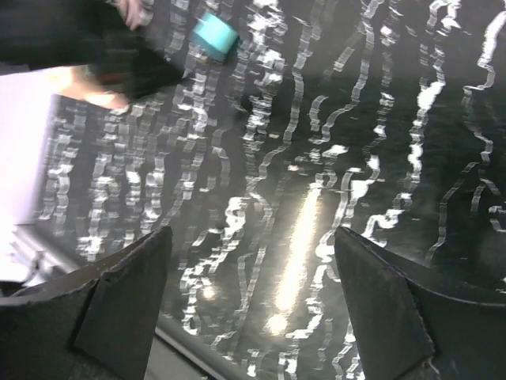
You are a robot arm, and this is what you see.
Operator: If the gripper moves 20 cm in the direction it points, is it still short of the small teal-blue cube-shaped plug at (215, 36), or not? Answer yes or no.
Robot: Yes.
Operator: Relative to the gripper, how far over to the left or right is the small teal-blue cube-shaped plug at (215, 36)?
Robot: Left by 5.1 cm.
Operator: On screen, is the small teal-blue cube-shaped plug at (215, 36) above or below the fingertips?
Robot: Above.
